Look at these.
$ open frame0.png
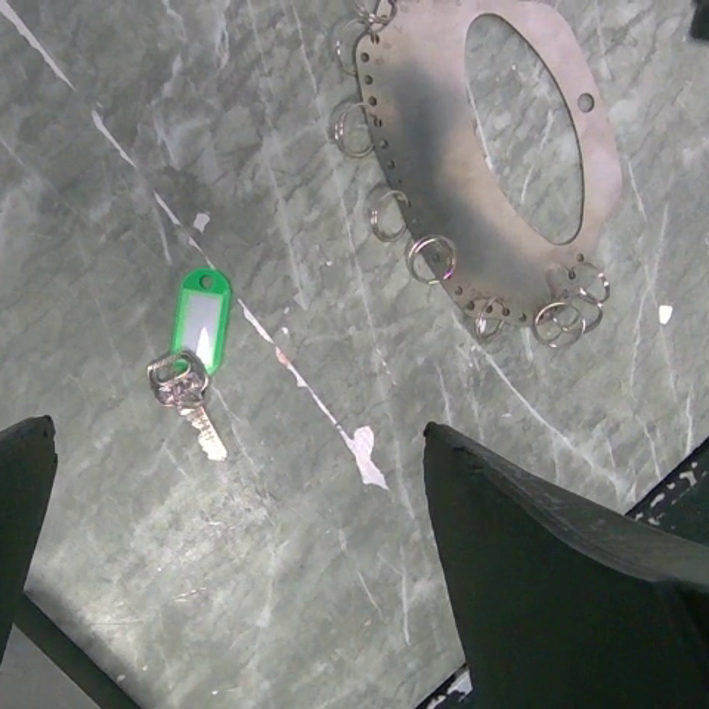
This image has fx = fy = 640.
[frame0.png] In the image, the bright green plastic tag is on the left.
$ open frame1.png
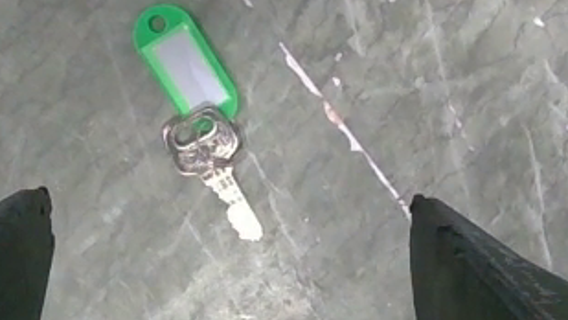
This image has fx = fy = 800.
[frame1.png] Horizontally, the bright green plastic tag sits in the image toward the left.
